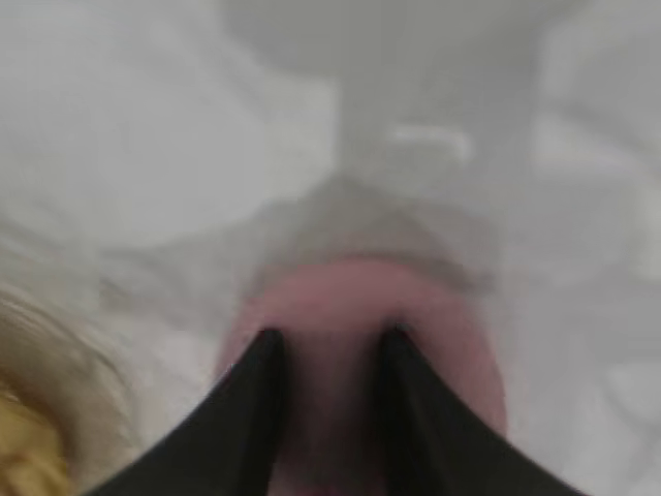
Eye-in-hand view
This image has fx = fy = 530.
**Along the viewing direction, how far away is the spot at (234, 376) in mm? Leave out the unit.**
99

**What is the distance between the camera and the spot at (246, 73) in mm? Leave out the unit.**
144

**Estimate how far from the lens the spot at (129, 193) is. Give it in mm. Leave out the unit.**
157

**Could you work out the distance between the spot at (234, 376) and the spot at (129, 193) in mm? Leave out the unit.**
82

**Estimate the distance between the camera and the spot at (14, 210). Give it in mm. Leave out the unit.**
163

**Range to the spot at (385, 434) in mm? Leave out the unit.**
116

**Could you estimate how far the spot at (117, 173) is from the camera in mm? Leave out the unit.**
156

